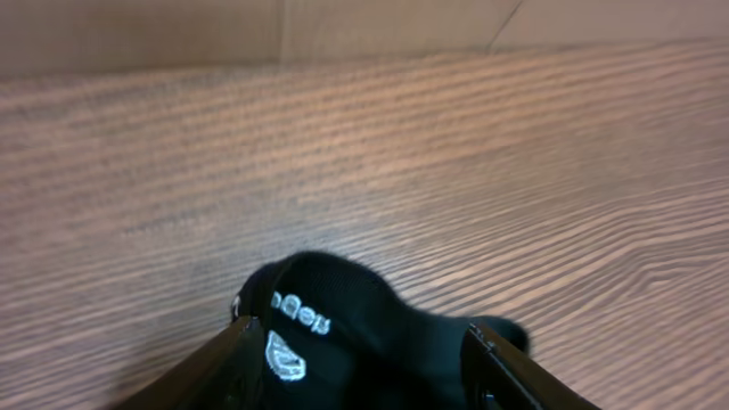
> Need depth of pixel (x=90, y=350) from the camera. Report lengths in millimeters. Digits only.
129
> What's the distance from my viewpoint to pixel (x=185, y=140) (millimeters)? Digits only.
170
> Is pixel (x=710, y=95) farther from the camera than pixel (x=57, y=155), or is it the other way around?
pixel (x=710, y=95)
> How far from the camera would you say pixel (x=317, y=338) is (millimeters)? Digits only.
140
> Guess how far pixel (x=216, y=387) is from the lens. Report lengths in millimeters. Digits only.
68
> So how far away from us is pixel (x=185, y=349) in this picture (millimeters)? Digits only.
136
